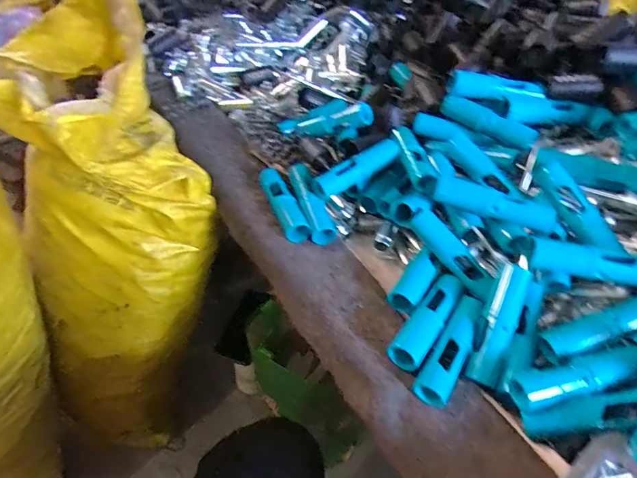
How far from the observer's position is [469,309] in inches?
16.91

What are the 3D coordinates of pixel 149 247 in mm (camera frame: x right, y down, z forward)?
(-247, 12, 594)

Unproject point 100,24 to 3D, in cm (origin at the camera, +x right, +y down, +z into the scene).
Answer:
(-38.0, -37.4, 70.6)

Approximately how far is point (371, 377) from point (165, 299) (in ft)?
1.30

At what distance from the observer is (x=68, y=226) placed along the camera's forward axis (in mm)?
584

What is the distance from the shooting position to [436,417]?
37.3 centimetres

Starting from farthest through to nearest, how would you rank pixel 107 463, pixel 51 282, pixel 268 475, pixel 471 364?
pixel 107 463
pixel 51 282
pixel 268 475
pixel 471 364

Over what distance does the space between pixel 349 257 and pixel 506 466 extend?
25.7 cm

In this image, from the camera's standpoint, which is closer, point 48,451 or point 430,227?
point 430,227

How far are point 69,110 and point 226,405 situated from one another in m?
0.79

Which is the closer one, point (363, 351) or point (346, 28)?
point (363, 351)

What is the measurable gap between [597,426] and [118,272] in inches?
23.93

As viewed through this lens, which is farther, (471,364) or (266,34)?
(266,34)

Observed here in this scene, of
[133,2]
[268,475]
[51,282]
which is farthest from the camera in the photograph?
[51,282]

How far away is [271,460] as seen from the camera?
0.50 metres

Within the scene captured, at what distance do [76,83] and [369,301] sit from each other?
0.61 meters

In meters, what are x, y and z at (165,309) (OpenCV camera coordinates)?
(-0.252, 0.116, 0.667)

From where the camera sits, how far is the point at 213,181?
582mm

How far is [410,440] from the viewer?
0.37 meters

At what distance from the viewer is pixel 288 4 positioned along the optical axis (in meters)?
0.85

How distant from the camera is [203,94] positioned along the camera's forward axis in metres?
0.73

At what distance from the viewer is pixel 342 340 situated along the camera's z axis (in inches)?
16.81

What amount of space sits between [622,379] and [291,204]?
0.37 meters
